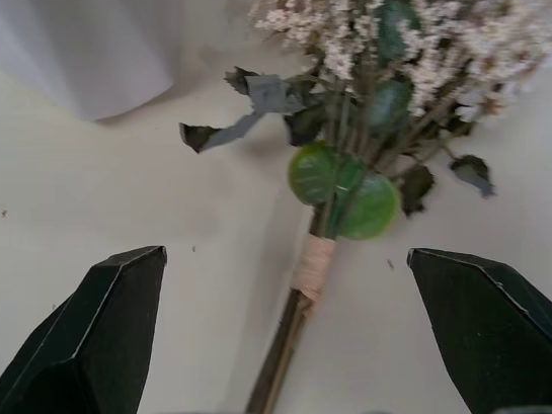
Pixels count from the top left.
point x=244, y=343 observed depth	17.3 centimeters
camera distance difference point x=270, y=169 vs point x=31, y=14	7.8 centimeters
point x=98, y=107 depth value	15.9 centimeters
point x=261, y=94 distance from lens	15.3 centimeters
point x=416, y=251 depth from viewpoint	10.5 centimeters
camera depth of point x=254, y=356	17.2 centimeters
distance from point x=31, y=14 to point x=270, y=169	11.2 centimeters
